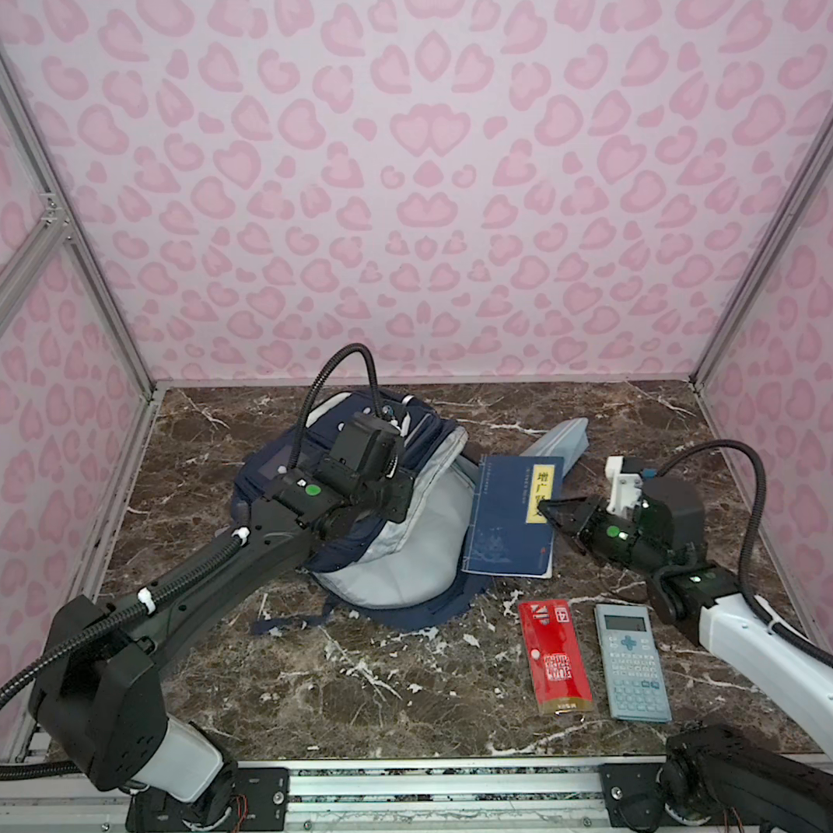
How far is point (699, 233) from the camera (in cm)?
102.0
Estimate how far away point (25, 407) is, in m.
0.894
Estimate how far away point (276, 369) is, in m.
1.257
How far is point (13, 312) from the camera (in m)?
0.810
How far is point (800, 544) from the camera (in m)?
0.991
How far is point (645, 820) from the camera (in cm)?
72.5
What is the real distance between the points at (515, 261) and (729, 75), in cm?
39.8
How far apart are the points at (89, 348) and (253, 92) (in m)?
0.544
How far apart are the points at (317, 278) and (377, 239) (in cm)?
13.7
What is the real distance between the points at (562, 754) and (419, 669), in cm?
22.1
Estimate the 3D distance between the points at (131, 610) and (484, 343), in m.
0.905
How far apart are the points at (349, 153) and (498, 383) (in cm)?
54.5
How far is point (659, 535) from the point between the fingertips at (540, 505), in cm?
19.8
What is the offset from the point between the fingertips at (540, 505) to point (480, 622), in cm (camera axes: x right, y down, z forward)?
-7.8, 18.9, 6.4
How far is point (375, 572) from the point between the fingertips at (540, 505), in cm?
28.4
